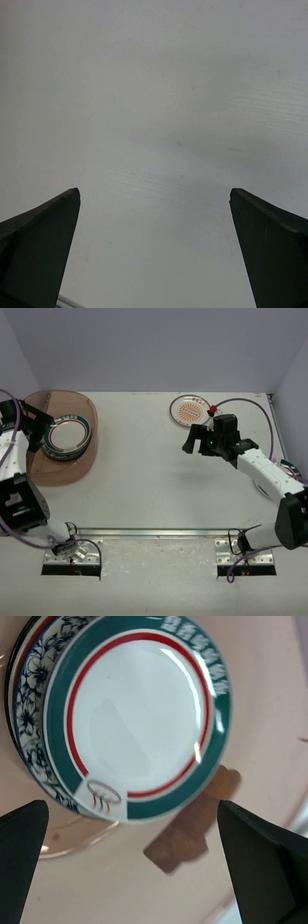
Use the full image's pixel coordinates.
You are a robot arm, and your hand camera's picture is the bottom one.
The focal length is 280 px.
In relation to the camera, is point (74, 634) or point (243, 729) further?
point (243, 729)

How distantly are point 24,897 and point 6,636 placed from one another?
220 millimetres

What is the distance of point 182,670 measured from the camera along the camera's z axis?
0.29 m

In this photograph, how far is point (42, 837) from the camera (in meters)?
0.14

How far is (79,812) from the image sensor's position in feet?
0.88

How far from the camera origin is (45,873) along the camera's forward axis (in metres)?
0.32

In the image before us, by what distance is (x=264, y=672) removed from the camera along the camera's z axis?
0.42 meters

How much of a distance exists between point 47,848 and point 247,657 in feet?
1.16

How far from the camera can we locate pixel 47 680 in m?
0.22

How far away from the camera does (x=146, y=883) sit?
0.41 m

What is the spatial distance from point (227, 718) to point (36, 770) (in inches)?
8.16

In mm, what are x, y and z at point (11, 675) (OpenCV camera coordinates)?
(-113, -75, 219)

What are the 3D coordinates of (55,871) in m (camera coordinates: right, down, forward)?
(-0.115, 0.119, 0.324)

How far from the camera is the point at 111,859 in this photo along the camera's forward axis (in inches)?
14.24

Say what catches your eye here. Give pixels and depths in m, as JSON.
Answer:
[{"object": "bin", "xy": [271, 684], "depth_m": 0.433}, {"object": "blue floral plate", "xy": [30, 730], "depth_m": 0.231}]

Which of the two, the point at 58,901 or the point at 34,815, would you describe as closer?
the point at 34,815

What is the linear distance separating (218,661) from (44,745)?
0.19m

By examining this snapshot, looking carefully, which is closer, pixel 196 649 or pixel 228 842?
pixel 228 842
